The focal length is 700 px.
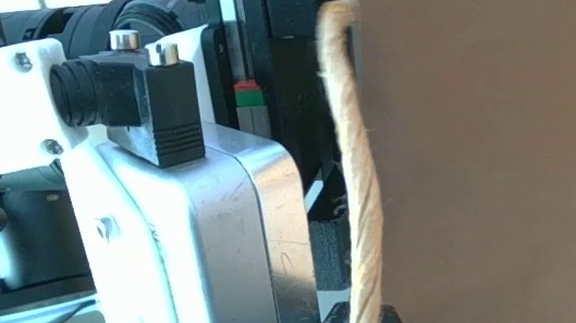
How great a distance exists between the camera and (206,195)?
121 millimetres

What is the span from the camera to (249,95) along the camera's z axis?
0.161 meters

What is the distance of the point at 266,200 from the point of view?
4.97 inches

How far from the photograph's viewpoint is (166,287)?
127mm

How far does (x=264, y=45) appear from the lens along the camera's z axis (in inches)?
6.19

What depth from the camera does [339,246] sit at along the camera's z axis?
17.0cm
